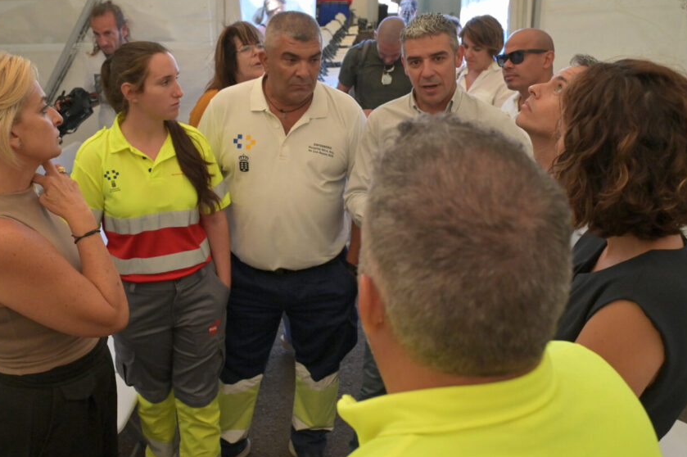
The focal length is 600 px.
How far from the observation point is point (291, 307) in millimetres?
2435

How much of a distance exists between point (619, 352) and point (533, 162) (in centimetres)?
58

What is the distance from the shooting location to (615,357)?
111 centimetres

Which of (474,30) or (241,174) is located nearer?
(241,174)

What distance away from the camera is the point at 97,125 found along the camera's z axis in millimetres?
4734

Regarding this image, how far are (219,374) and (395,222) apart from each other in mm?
1920

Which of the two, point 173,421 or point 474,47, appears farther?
point 474,47

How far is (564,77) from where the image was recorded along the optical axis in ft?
6.81

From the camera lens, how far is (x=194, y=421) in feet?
7.63

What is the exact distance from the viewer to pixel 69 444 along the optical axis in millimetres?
1604

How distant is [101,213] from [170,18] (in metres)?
2.91

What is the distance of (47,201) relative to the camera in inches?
60.3

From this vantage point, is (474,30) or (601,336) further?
(474,30)

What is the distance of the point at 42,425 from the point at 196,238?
2.78ft

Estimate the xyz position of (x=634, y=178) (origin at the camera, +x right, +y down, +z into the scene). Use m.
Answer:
(0.56, -0.10, 1.17)

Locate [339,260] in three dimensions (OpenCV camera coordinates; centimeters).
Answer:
(-2, 14, 251)

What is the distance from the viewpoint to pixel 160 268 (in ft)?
6.94

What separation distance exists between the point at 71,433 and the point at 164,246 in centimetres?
72

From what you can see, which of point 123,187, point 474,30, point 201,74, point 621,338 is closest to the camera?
point 621,338

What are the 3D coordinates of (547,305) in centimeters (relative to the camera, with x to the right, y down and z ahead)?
(22, 8, 66)

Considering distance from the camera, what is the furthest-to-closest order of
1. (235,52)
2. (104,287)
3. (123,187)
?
(235,52) → (123,187) → (104,287)

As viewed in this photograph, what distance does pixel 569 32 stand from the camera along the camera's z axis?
4488 mm

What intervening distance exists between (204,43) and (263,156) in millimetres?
2601
